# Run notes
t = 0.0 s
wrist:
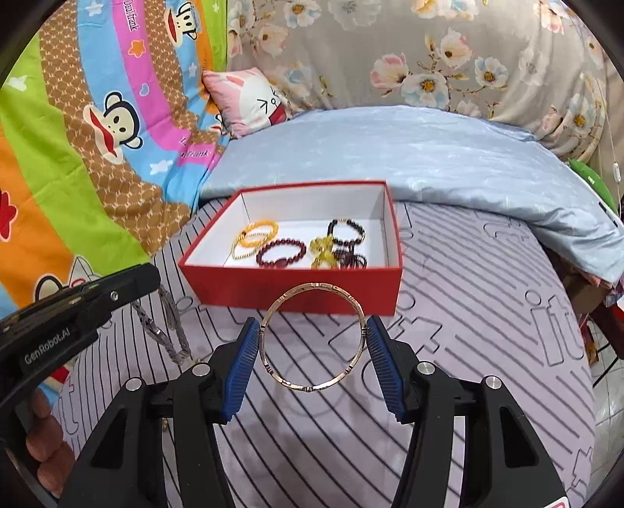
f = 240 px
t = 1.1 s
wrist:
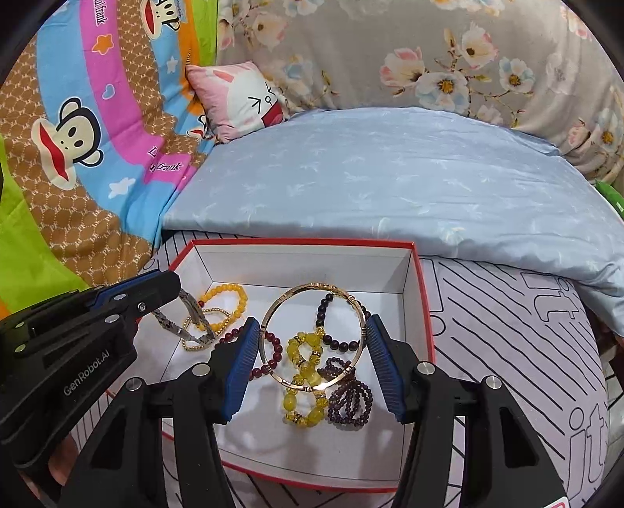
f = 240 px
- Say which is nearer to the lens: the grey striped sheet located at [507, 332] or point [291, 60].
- The grey striped sheet located at [507, 332].
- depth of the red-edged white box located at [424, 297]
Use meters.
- The red-edged white box located at [424, 297] sits about 0.154 meters away.
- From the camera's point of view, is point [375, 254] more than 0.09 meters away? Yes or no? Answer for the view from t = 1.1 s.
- yes
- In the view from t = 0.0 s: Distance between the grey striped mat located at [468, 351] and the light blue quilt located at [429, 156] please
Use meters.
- About 0.455 meters, straight-line.
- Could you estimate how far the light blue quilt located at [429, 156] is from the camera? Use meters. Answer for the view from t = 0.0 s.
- Its depth is about 0.474 meters.
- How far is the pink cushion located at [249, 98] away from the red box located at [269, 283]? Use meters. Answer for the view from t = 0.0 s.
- Roughly 0.933 meters in a straight line.
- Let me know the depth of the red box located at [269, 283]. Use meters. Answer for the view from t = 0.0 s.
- Around 0.225 meters.
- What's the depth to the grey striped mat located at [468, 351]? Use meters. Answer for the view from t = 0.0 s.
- 0.184 meters or so.
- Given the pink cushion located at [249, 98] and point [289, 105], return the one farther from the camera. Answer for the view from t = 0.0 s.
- Point [289, 105] is deeper.
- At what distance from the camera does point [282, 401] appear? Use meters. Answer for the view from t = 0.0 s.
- 0.183 meters, roughly.
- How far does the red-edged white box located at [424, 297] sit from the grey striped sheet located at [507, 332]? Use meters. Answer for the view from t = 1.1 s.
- Roughly 0.126 meters.
